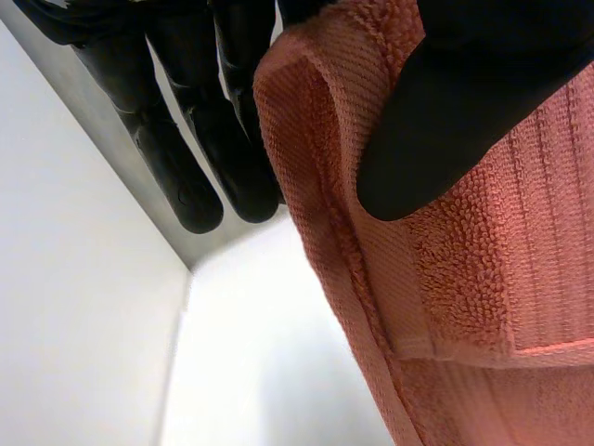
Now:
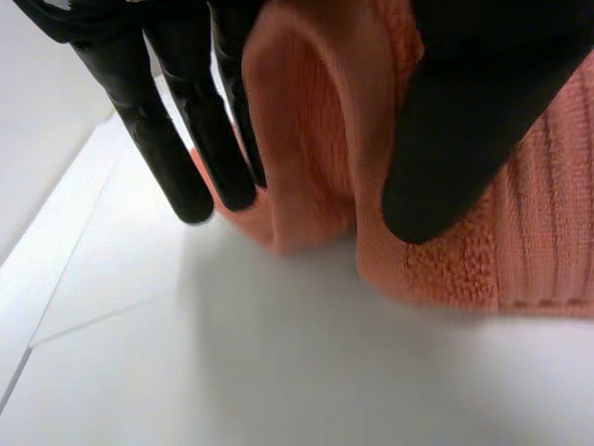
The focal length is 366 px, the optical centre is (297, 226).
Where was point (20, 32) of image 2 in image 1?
[132, 250]
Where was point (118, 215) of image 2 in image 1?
[235, 408]
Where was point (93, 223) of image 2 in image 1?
[217, 414]
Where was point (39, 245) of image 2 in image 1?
[180, 434]
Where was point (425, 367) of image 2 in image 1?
out of view
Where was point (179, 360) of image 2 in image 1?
out of view
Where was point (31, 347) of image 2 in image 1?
out of view
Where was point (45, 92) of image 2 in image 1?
[150, 293]
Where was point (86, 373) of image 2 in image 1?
out of view
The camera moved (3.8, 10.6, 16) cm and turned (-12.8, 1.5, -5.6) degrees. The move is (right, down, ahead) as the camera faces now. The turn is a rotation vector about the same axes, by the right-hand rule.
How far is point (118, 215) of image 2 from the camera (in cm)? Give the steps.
In image 1: (235, 408)
Lens distortion: small
Without the rotation = (235, 408) rotated by (12.8, -1.5, 5.6) degrees = (218, 309)
Parallax in x = 218 - 118 = 100 px
Pixels from centre = 218 - 297 = -79 px
Depth = (focal length × move right - pixels from centre × move ahead) / parallax = (366 × 3.8 - (-79) × 16) / 100 = (1390.8 - (-1264)) / 100 = 2654.8 / 100 = 26.5 cm
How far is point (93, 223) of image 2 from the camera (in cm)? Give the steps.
In image 1: (217, 414)
Lens distortion: small
Without the rotation = (217, 414) rotated by (12.8, -1.5, 5.6) degrees = (201, 313)
Parallax in x = 201 - 93 = 108 px
Pixels from centre = 201 - 297 = -96 px
Depth = (focal length × move right - pixels from centre × move ahead) / parallax = (366 × 3.8 - (-96) × 16) / 108 = (1390.8 - (-1536)) / 108 = 2926.8 / 108 = 27.1 cm
